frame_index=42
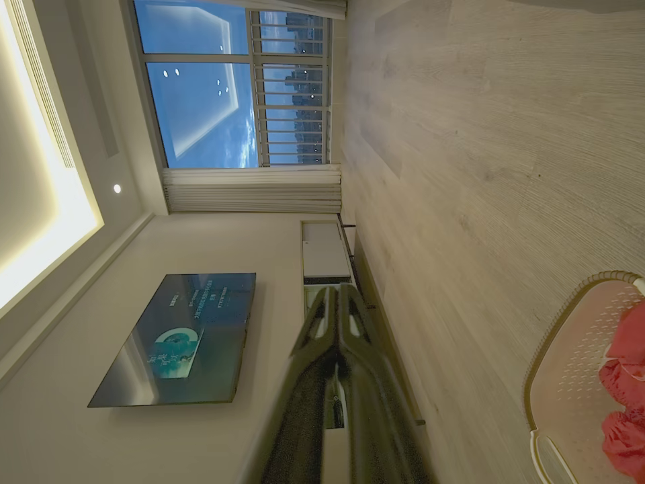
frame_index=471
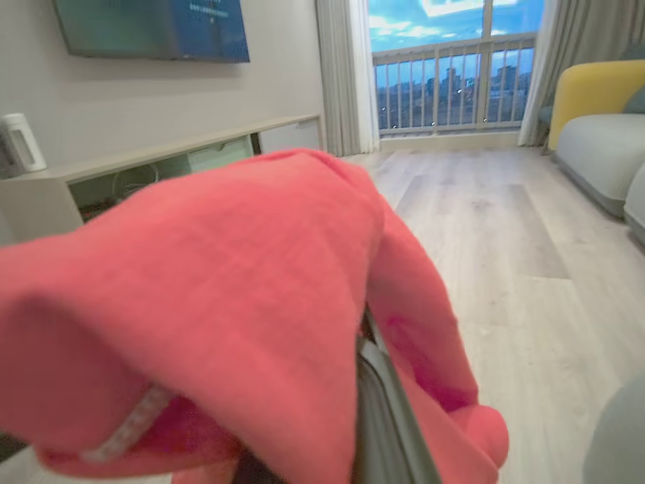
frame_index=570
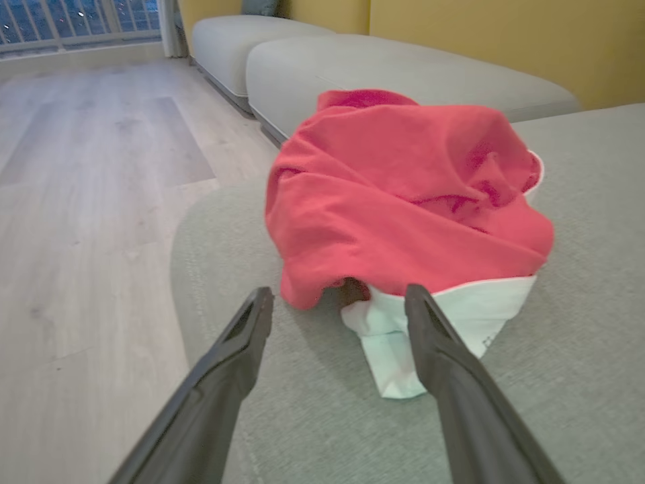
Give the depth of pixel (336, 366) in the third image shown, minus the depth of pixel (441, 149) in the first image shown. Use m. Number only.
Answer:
-0.98
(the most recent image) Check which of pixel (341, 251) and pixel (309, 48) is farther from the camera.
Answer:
pixel (309, 48)
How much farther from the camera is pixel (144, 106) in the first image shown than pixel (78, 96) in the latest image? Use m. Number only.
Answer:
1.68
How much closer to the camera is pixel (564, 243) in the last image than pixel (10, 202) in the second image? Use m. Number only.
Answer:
0.88
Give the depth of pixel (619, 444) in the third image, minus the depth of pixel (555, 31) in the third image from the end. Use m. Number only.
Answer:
-0.45
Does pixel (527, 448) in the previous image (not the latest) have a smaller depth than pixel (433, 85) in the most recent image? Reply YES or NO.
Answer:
YES.
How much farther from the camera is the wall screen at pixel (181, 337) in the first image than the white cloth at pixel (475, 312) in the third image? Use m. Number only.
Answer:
1.96
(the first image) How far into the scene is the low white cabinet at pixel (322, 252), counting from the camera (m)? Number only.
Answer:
2.46
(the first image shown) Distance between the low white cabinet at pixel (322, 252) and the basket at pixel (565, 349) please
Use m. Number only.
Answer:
2.03
